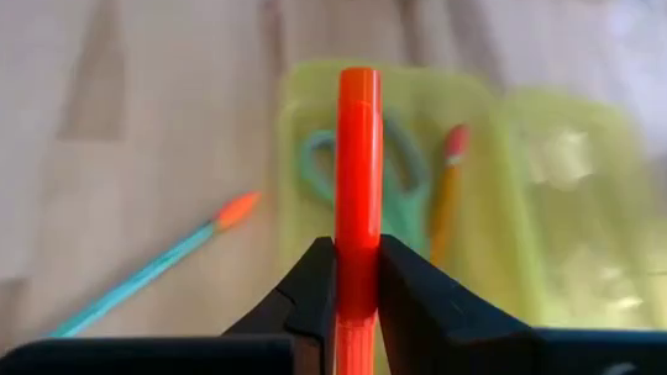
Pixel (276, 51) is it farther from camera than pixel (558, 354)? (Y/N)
Y
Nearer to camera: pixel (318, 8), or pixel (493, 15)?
pixel (318, 8)
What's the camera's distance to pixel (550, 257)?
0.275 m
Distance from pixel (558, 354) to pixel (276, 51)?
0.245 m
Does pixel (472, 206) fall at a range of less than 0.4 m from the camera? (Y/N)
Y
